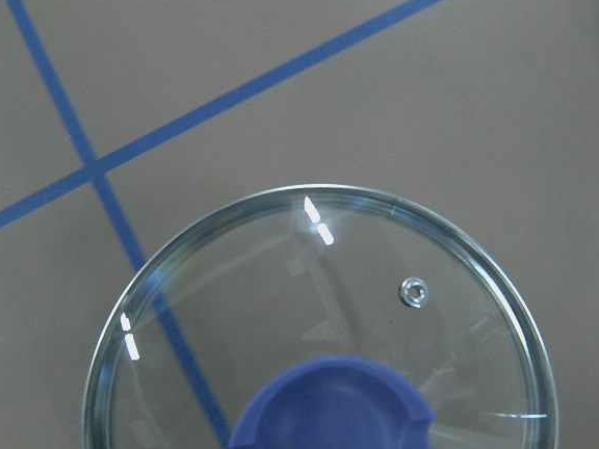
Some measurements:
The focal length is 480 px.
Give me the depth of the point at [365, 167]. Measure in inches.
12.3in or so.
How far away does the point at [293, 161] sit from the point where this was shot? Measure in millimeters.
Depth: 316mm.
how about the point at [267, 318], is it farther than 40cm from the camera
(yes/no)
No.
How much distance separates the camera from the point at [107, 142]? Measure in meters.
Somewhere near 0.325m.
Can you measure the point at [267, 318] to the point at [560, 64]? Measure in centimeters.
Around 25.1cm.
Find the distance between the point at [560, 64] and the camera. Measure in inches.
The point at [560, 64] sits about 12.4in away.
